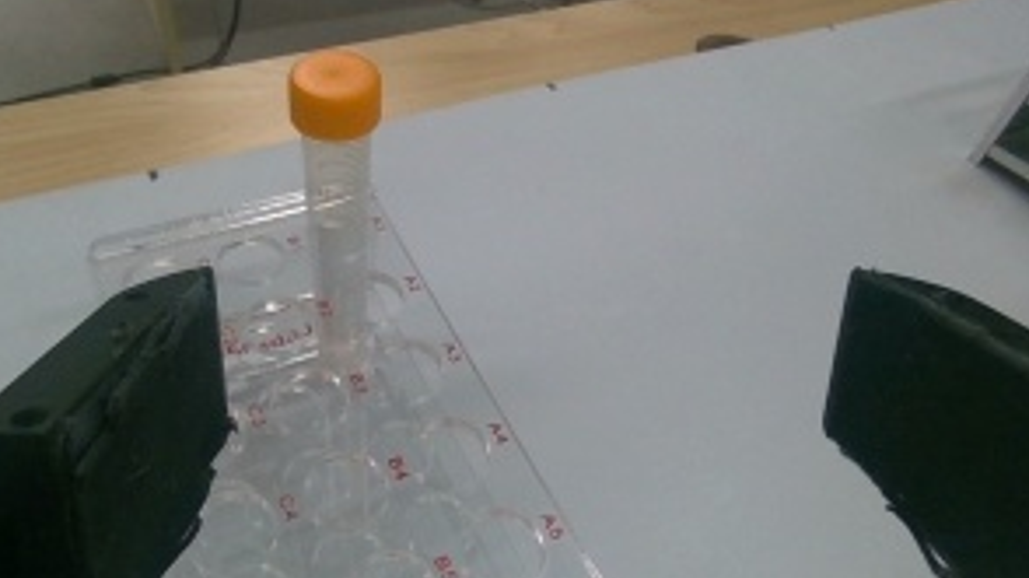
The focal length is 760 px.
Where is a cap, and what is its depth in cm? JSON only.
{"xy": [330, 78], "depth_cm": 16.9}
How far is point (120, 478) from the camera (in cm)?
7.2
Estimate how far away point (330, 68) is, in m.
0.171
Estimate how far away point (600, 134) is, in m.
0.367
